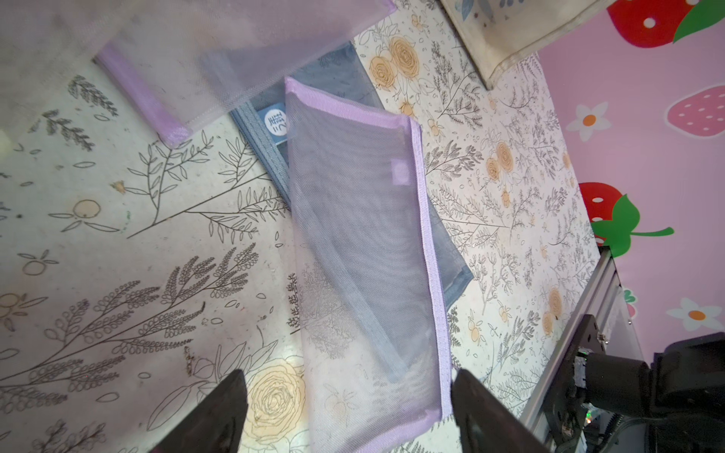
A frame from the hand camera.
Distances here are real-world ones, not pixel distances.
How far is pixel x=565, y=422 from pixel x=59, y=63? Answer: about 0.50 meters
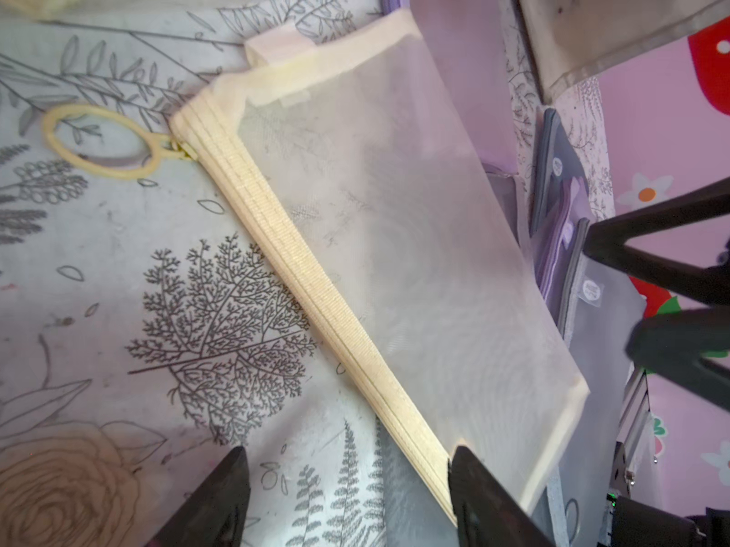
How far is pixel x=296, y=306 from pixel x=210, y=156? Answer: about 0.05 meters
